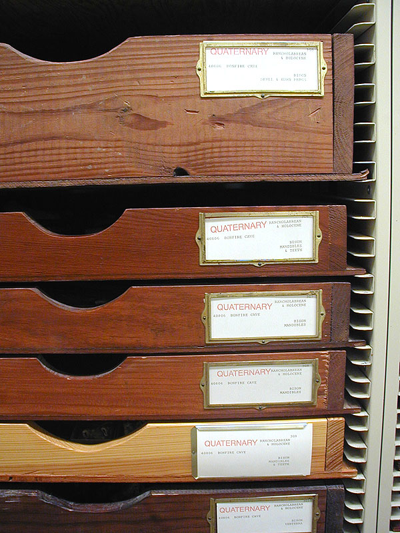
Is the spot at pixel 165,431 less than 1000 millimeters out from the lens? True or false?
true
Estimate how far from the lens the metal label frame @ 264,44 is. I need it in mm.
~498 millimeters
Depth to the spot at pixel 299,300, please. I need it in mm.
~532 millimeters
